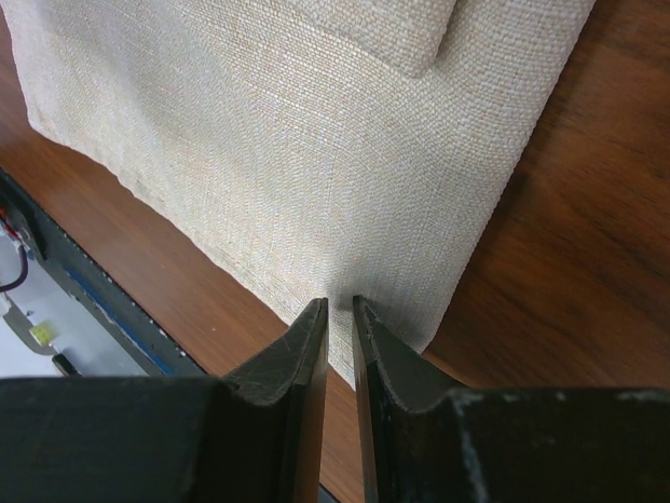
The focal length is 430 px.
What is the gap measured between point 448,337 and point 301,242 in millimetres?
60

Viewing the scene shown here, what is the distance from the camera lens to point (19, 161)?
0.343m

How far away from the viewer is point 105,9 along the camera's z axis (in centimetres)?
15.8

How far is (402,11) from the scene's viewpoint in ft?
0.265

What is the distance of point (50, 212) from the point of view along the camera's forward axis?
36.3 cm

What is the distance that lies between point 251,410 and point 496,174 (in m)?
0.073

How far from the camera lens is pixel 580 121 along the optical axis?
0.079 m

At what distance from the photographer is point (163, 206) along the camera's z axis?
0.203 m

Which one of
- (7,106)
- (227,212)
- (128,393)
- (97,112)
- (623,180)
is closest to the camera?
(128,393)

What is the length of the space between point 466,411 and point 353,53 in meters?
0.092

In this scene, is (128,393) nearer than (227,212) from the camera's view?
Yes

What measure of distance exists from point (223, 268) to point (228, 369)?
10.9 centimetres

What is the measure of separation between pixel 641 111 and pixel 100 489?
92 millimetres

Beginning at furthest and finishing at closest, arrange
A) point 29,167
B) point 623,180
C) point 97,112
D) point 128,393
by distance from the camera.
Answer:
point 29,167
point 97,112
point 623,180
point 128,393

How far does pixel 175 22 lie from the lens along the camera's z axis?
0.136 metres

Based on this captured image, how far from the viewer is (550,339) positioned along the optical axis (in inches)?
4.23

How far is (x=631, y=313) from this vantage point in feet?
0.298

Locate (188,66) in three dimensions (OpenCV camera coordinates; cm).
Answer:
(-4.9, -6.2, 14.4)

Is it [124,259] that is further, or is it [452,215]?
[124,259]

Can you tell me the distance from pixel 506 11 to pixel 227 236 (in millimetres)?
136

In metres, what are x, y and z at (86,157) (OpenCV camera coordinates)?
(-0.143, -0.055, 0.246)

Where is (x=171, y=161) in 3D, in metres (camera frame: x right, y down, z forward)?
(-0.070, -0.038, 0.181)

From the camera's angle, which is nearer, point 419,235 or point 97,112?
point 419,235
